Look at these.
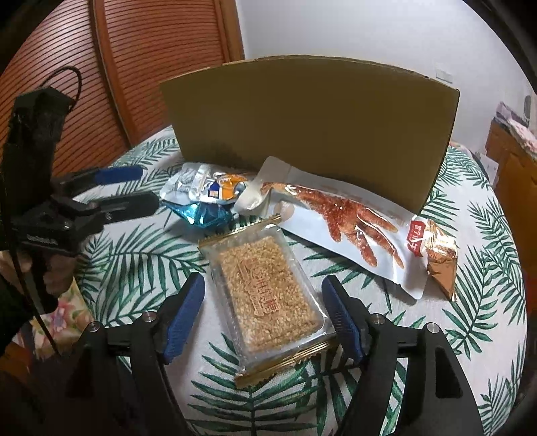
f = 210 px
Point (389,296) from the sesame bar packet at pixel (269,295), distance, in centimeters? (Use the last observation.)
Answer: Approximately 8.3 centimetres
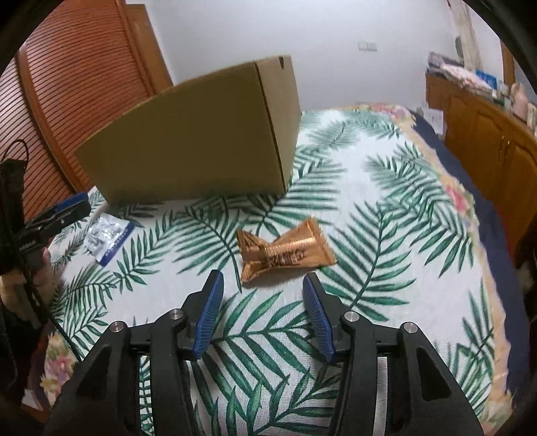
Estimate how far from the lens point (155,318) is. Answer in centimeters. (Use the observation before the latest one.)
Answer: Approximately 6.7 centimetres
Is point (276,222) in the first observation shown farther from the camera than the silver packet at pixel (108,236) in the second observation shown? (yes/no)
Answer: No
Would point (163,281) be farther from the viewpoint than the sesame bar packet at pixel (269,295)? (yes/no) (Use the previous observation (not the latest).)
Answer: Yes
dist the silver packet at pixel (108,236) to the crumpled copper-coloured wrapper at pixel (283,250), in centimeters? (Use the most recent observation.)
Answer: Approximately 22.0 centimetres
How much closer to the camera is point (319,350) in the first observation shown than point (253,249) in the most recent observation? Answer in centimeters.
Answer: 4.1 centimetres
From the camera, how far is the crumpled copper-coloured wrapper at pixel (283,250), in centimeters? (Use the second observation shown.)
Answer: Approximately 13.0 centimetres
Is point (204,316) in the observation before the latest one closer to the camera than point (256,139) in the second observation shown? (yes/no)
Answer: Yes
